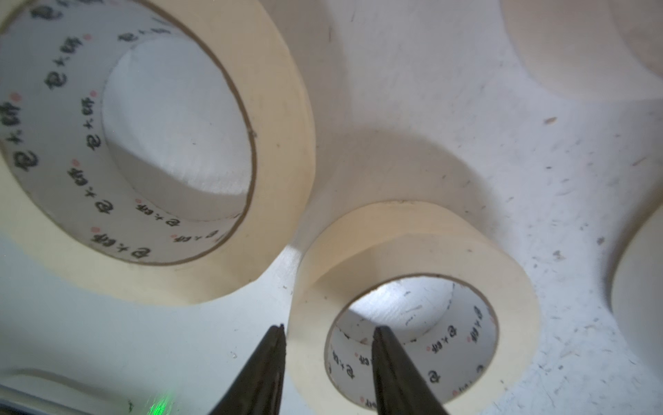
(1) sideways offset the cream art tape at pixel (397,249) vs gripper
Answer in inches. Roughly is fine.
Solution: right by 1
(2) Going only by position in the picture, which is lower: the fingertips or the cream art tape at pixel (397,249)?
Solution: the fingertips
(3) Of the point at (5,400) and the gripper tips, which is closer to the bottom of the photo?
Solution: the point at (5,400)
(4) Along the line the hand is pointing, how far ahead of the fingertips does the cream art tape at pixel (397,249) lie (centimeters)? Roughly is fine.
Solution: 1
